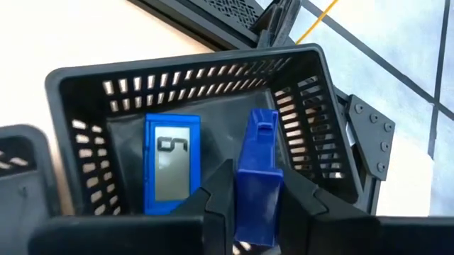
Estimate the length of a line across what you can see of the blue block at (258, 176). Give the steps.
True span ≈ 1.6 cm
Edge pixels: (236, 174), (283, 180)
Span in the image = √((283 − 236)² + (180 − 174)²) = 47 px
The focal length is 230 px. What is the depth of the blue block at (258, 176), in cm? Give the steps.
Distance from the camera = focal length × true span ÷ span in the image = 230 × 1.6 ÷ 47 = 7.8 cm
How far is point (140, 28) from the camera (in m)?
0.170
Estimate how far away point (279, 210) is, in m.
0.083
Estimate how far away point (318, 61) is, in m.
0.168
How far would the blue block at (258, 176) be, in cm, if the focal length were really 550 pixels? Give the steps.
Distance from the camera = focal length × true span ÷ span in the image = 550 × 1.6 ÷ 47 = 18.7 cm
